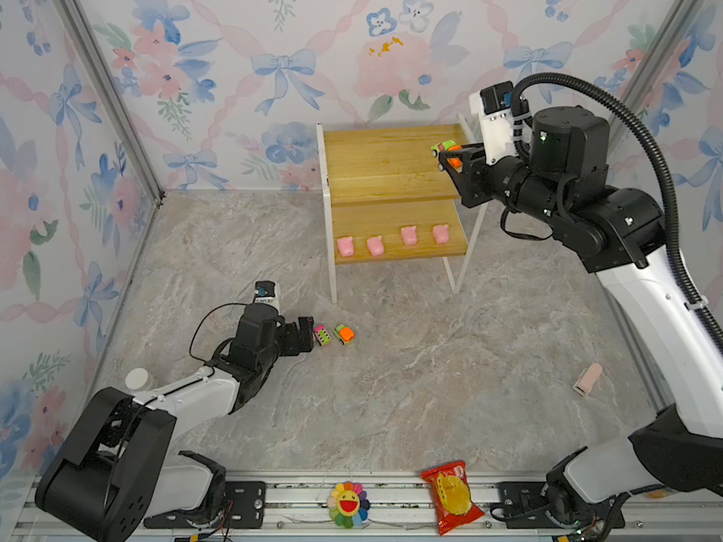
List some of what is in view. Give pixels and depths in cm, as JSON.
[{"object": "green orange mixer toy truck", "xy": [345, 334], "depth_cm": 93.3}]
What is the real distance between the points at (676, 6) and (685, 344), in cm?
78.9
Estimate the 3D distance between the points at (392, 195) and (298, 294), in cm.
38.0
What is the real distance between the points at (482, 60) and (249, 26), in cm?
50.6
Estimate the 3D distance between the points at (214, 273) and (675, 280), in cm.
90.2
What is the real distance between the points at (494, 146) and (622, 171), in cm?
73.2
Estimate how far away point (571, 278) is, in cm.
104.9
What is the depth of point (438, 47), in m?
0.94
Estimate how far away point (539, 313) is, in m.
0.99
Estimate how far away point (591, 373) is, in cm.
87.2
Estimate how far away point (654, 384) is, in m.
0.94
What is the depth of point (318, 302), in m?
1.01
